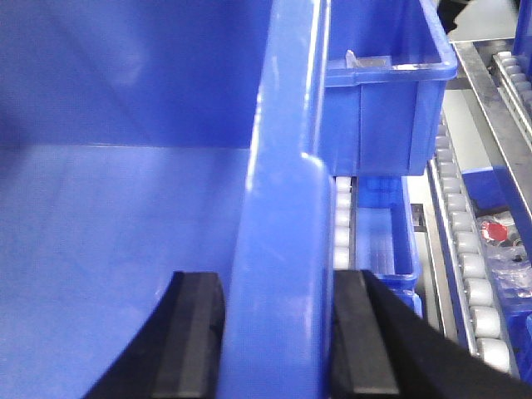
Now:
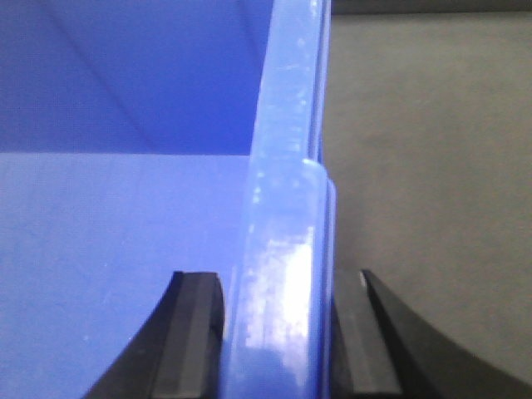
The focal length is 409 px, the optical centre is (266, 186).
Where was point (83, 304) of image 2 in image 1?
[79, 298]
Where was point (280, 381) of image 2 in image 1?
moved
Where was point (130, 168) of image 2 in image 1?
[129, 162]
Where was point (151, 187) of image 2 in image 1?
[150, 181]
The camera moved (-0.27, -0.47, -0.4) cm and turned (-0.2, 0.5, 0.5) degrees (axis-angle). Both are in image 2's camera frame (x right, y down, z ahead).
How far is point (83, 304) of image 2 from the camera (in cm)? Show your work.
Same point in image 1: (79, 298)
Lens distortion: small
Corrected for the turn = (79, 298) rotated by (0.2, -0.5, -0.5) degrees = (76, 299)
Disparity in x = 76 − 83 = -7 px, too small to triangulate
Estimated depth ≈ 27.5 cm
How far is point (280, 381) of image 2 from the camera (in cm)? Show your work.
Same point in image 1: it moved, so can't triangulate
Estimated depth ≈ 8.7 cm
